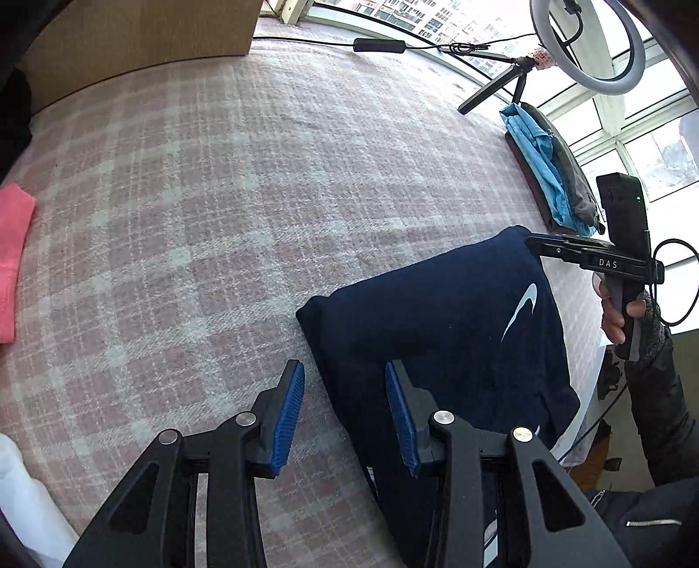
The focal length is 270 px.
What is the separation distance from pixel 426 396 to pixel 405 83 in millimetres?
354

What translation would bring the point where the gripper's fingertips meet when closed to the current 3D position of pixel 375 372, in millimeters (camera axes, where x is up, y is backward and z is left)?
(-5, -3, -14)

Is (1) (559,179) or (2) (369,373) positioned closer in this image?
(2) (369,373)

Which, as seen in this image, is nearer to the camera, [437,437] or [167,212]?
[437,437]

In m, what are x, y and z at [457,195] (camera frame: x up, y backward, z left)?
(0.099, -0.236, -0.109)

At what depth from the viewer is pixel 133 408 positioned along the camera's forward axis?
94 millimetres

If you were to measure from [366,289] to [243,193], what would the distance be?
0.09m

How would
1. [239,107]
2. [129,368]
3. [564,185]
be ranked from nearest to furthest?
[129,368], [239,107], [564,185]

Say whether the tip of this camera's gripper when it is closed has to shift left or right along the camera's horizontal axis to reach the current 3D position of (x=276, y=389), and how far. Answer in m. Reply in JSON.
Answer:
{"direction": "left", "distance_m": 0.027}

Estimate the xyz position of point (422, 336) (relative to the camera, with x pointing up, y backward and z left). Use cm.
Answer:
(-2.3, -14.4, -4.1)

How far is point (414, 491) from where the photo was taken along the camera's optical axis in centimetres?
12.4

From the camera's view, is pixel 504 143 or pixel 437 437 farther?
pixel 504 143

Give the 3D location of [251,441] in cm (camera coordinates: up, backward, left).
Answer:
(-4.5, -7.0, 3.0)

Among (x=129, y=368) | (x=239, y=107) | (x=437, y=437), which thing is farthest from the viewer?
(x=239, y=107)

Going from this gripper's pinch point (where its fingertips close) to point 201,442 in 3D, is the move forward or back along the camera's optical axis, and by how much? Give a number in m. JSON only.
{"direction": "back", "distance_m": 0.063}

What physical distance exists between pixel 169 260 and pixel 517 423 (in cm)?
28.3

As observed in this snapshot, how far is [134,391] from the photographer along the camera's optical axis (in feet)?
0.32

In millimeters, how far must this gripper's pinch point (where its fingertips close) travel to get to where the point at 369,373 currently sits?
12

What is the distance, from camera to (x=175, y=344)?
112 millimetres

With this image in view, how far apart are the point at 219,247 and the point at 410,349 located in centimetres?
11.8

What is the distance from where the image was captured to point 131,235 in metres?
0.11

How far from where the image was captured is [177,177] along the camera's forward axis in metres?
0.13

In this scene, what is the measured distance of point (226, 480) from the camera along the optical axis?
0.05 meters

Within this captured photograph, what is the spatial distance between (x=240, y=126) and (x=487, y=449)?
0.22m

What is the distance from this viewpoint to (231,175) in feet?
0.47

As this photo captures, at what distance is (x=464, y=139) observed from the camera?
28.0cm

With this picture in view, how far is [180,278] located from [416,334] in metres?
0.13
